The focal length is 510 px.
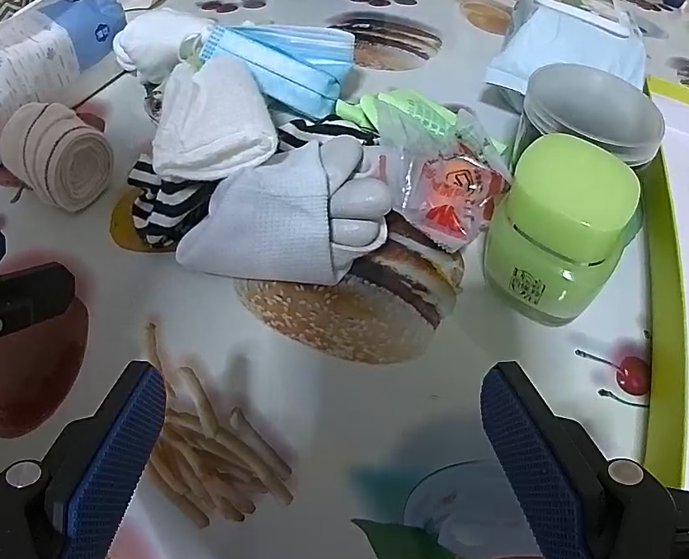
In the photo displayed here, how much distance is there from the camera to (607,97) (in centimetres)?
20.5

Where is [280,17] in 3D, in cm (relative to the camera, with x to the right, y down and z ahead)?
(-5.2, -22.1, 38.7)

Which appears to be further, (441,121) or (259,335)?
(441,121)

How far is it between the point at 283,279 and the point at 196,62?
0.159 meters

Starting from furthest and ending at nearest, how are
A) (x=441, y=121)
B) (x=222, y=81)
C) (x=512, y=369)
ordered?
(x=441, y=121)
(x=222, y=81)
(x=512, y=369)

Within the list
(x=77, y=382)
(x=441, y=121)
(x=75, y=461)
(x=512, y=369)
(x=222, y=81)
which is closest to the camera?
(x=75, y=461)

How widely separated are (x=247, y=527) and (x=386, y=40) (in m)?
0.336

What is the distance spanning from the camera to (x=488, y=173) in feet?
0.711

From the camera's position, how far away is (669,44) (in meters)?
0.385

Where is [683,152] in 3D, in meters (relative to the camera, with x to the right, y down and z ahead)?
(0.223, -0.077, 0.270)

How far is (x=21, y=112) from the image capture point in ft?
0.768

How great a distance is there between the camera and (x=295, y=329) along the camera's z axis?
0.661 ft

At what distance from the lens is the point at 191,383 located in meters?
0.185

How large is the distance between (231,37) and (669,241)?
9.69 inches

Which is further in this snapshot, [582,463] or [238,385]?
[238,385]

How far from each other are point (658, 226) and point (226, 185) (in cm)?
19.5

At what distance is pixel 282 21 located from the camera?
37.9 cm

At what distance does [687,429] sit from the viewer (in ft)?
0.432

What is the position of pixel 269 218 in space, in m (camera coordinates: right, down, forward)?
(-0.028, -0.022, 0.184)

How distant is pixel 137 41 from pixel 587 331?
1.001 feet

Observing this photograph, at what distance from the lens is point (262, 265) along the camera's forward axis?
0.643ft

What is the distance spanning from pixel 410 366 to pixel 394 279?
4.2 centimetres

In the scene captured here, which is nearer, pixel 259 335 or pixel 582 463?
pixel 582 463
